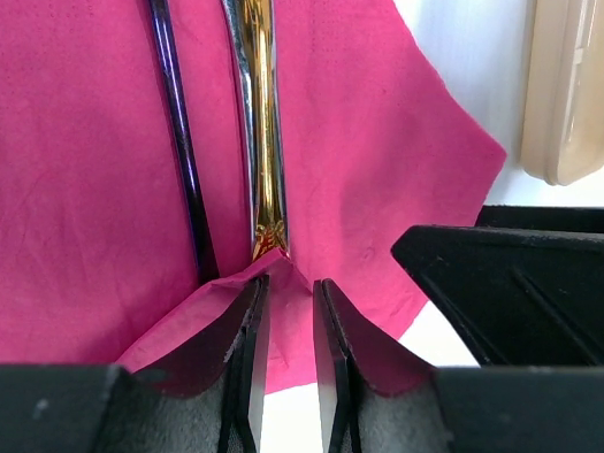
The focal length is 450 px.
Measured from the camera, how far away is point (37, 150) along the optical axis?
0.366 feet

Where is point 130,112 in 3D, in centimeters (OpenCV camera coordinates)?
(-4.6, -3.0, 12.0)

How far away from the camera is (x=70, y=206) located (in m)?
0.120

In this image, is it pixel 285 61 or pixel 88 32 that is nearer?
pixel 88 32

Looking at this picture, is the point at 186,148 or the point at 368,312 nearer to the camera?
the point at 186,148

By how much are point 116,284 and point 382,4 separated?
0.403 feet

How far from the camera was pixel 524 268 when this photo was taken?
4.84 inches

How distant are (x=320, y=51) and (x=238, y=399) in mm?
110

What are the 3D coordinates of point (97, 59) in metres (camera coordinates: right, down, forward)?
(-0.051, -0.042, 0.113)

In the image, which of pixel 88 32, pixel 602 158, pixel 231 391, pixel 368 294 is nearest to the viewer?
pixel 231 391

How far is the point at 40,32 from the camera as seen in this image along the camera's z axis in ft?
0.344

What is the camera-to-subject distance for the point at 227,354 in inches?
3.37

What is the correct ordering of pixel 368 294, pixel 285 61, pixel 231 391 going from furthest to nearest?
pixel 368 294
pixel 285 61
pixel 231 391

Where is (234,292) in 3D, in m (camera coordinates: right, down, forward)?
(-0.023, 0.022, 0.150)

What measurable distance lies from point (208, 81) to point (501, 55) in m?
0.128

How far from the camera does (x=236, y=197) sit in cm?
14.4

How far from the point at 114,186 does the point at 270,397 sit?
0.353 feet

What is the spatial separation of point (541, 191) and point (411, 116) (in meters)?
0.112

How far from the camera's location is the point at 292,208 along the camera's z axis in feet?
0.513

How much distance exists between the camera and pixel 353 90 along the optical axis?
0.507 feet

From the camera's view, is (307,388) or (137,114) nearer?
(137,114)

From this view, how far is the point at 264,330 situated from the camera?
124 mm

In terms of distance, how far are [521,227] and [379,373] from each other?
5.64 inches
